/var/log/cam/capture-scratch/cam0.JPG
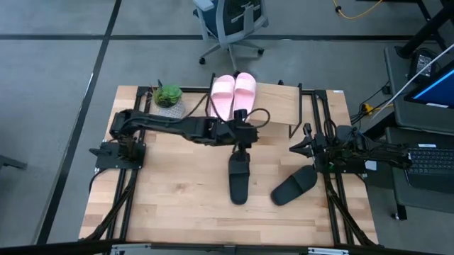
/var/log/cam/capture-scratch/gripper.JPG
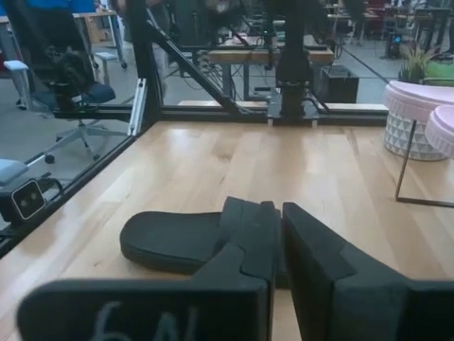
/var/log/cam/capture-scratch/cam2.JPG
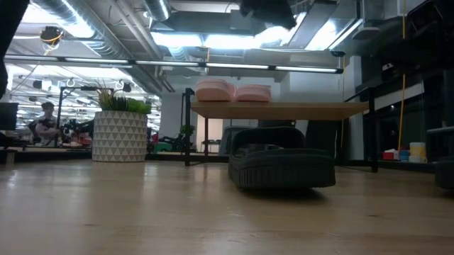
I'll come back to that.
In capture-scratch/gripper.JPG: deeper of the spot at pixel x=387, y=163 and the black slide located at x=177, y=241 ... the spot at pixel x=387, y=163
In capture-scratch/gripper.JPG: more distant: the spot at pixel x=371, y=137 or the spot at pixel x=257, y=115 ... the spot at pixel x=257, y=115
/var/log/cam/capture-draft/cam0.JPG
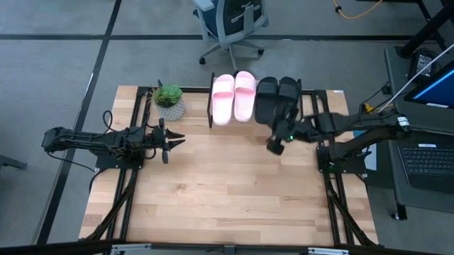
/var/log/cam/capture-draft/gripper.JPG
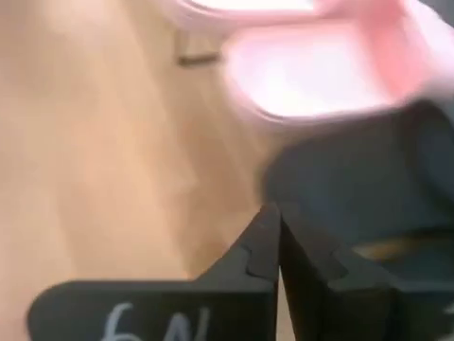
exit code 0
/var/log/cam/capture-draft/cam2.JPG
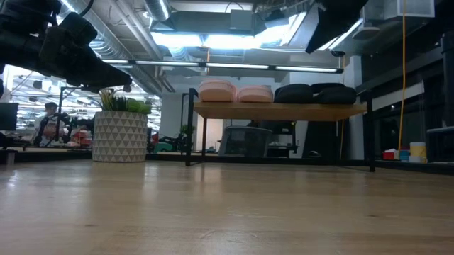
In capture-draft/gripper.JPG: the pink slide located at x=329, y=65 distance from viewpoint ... 22.6 centimetres
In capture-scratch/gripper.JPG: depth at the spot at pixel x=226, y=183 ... 51.8 centimetres
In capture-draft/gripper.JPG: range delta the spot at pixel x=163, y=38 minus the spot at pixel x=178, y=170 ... 5.9 centimetres
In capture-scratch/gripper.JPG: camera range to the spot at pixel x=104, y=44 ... 371.8 centimetres
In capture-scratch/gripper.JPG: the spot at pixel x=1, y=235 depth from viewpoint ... 42.5 centimetres
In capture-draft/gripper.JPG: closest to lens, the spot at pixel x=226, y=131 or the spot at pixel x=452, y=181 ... the spot at pixel x=452, y=181
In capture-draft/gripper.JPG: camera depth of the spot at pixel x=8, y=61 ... 35.7 centimetres
